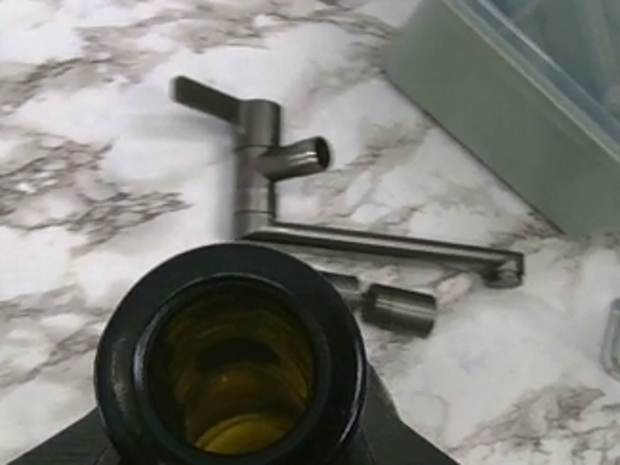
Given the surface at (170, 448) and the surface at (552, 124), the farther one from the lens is the surface at (552, 124).
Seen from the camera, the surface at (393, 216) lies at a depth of 19 inches.
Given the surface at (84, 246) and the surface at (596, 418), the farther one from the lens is the surface at (596, 418).
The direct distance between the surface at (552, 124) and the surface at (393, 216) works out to 4 inches.
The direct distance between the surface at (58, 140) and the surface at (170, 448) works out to 14 inches.
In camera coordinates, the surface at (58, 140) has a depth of 17 inches.
